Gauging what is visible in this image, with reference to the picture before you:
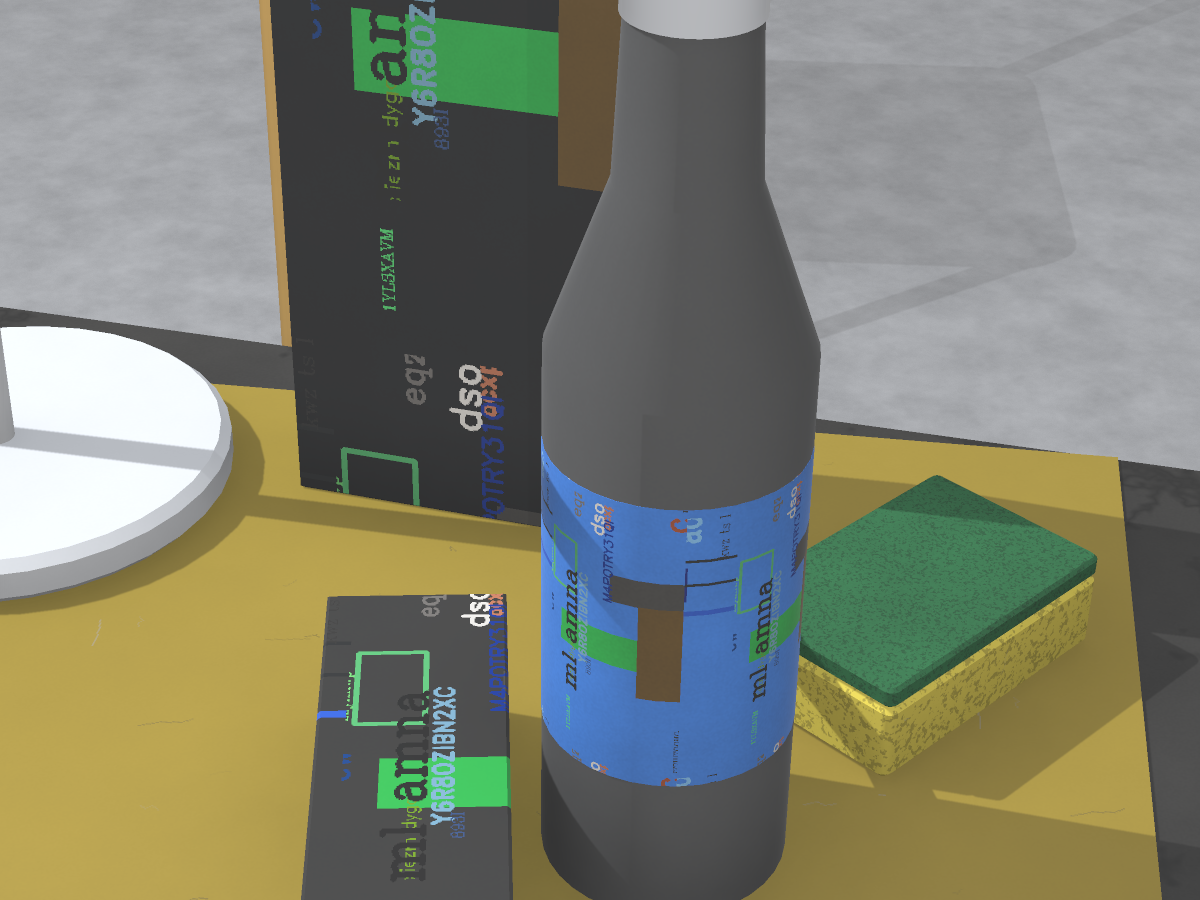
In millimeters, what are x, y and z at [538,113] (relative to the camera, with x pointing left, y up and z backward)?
(16, 89, -622)

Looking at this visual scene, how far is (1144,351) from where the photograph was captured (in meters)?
2.32

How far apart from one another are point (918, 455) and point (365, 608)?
0.696 ft

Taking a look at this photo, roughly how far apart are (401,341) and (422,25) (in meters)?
0.10

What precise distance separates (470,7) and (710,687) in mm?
199

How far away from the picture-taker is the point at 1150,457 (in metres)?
2.15

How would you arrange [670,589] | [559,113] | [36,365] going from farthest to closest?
[36,365], [559,113], [670,589]

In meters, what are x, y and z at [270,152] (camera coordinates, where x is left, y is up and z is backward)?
(0.301, 0.272, -2.155)

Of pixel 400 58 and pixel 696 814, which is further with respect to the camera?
pixel 400 58

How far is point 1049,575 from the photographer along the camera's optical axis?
0.63m

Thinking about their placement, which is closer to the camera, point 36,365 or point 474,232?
point 474,232

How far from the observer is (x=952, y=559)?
0.63 meters

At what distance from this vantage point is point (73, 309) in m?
2.36

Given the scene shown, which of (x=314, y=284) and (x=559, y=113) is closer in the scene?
(x=559, y=113)

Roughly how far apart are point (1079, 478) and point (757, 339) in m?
0.27

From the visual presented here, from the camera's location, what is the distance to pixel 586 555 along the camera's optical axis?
0.51 m

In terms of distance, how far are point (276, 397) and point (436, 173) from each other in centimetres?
14.0

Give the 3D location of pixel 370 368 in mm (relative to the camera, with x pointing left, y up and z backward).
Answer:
(66, 23, -679)

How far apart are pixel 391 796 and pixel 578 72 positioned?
0.20 m

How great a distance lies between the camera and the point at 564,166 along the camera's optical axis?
24.73 inches

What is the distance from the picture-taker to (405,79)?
2.059 feet

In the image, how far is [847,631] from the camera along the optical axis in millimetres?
603

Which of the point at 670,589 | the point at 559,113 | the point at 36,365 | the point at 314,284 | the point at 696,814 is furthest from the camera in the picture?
the point at 36,365
